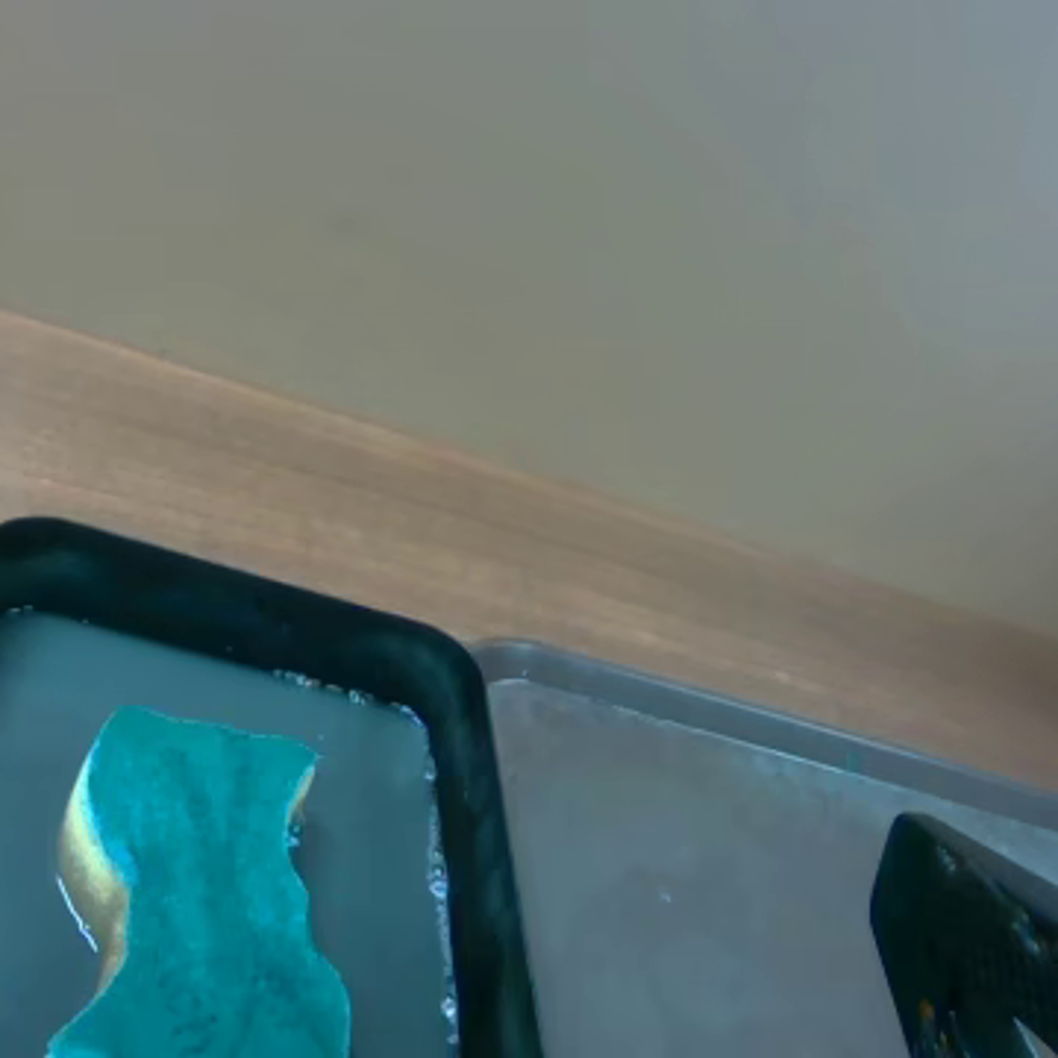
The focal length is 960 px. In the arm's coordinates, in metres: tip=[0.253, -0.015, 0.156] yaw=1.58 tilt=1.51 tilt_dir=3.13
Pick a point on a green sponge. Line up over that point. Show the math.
Green sponge: at (218, 985)
Spot straight below the gripper: below the image
Offset right in the image ≈ 0.006 m
Offset up in the image ≈ 0.076 m
Image right, in the arm's axes = (cos(yaw), sin(yaw)) = (cos(1.58), sin(1.58)) = (-0.009, 1.000)
Image up, in the arm's axes = (-sin(yaw), cos(yaw)) = (-1.000, -0.009)
Move = offset right · image right + offset up · image up = 0.006 · (-0.009, 1.000) + 0.076 · (-1.000, -0.009) = (-0.076, 0.005) m
New position = tip + move = (0.253, -0.015) + (-0.076, 0.005) = (0.177, -0.010) m
Length of the move = √((-0.076)² + 0.005²) = 0.076 m
Lined up before moving (within 0.02 m)? 0.076 ≥ 0.02, so no
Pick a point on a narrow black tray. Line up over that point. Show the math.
Narrow black tray: at (51, 568)
Spot straight below the gripper: below the image
Offset right in the image ≈ -0.081 m
Offset up in the image ≈ 0.232 m
Image right, in the arm's axes = (cos(yaw), sin(yaw)) = (cos(1.58), sin(1.58)) = (-0.009, 1.000)
Image up, in the arm's axes = (-sin(yaw), cos(yaw)) = (-1.000, -0.009)
Move = offset right · image right + offset up · image up = -0.081 · (-0.009, 1.000) + 0.232 · (-1.000, -0.009) = (-0.231, -0.083) m
New position = tip + move = (0.253, -0.015) + (-0.231, -0.083) = (0.022, -0.098) m
Length of the move = √((-0.231)² + (-0.083)²) = 0.245 m
Lined up before moving (within 0.02 m)? 0.245 ≥ 0.02, so no
